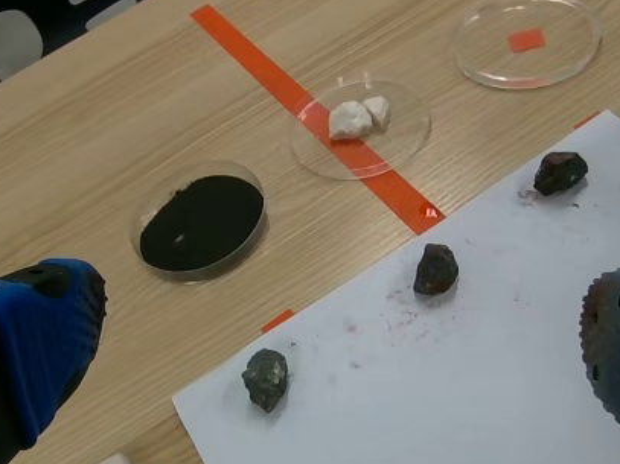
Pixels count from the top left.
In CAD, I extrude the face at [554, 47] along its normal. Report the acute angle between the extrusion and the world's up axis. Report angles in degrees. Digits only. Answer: 1
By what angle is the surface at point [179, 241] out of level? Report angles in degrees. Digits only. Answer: 2
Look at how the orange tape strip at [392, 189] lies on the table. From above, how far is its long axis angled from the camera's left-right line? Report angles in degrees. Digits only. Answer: 58
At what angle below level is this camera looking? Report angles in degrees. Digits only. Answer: 50
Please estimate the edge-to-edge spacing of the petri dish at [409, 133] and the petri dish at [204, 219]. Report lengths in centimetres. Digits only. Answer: 3
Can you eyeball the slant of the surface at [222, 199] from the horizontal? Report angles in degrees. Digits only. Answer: 3
